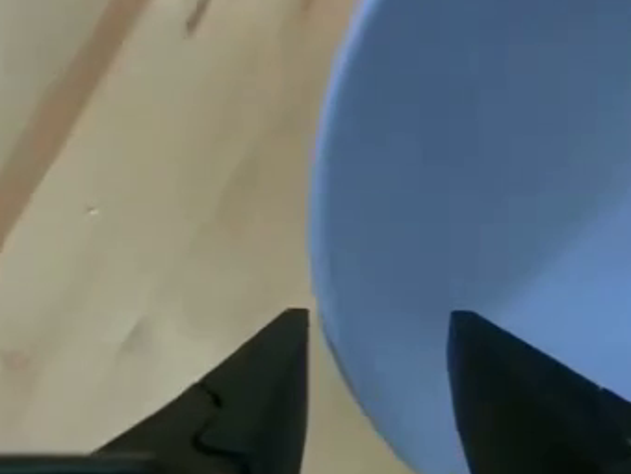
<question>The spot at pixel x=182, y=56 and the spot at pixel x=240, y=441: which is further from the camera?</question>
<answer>the spot at pixel x=182, y=56</answer>
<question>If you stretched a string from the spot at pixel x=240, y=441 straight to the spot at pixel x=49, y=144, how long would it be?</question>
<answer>13.1 centimetres</answer>
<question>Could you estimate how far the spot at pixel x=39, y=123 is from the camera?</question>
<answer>16.5 centimetres</answer>
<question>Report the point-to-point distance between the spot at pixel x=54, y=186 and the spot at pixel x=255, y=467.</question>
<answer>12.9 centimetres</answer>
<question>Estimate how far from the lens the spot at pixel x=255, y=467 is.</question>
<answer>6.6 centimetres</answer>
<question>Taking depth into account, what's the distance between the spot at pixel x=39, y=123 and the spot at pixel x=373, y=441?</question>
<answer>14.1 centimetres</answer>
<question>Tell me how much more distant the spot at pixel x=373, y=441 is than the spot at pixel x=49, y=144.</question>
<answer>3.4 centimetres</answer>
